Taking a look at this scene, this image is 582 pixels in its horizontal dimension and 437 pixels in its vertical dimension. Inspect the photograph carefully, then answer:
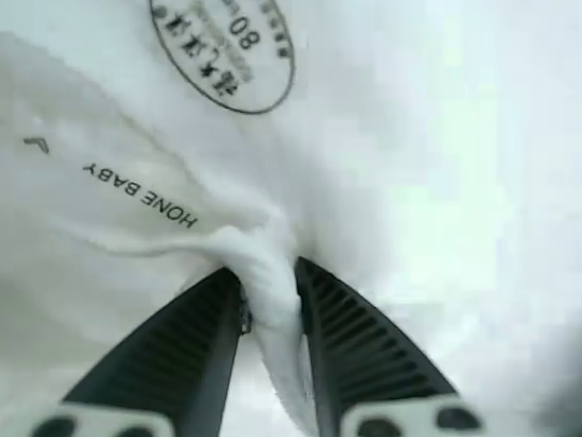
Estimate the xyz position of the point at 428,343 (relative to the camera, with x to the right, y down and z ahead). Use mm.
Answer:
(44, 40, 157)

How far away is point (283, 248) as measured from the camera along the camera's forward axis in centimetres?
13.4

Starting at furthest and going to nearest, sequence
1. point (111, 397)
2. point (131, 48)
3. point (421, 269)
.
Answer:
point (421, 269), point (131, 48), point (111, 397)

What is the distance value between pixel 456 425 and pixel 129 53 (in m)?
0.103

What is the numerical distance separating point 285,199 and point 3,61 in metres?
0.074

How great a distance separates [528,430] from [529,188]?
90mm

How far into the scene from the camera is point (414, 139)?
0.129 meters

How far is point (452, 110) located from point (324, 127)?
0.035m

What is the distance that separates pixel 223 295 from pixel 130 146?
1.75 inches

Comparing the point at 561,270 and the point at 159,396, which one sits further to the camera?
the point at 561,270

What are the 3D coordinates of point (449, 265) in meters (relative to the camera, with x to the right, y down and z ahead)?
(0.048, 0.014, 0.146)

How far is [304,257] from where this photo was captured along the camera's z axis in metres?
0.137

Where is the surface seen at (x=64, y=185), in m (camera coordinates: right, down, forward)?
(-0.058, -0.008, 0.126)

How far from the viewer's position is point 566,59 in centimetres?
12.3

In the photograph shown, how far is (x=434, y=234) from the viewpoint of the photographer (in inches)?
5.57

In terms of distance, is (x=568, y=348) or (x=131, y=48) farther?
(x=568, y=348)

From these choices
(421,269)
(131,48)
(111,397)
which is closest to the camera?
(111,397)

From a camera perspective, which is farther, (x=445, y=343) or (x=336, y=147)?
(x=445, y=343)

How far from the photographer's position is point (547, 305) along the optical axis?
0.151m

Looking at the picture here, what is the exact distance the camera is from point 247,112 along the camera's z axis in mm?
123

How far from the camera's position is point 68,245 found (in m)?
0.133

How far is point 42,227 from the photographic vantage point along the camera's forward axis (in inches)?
5.11
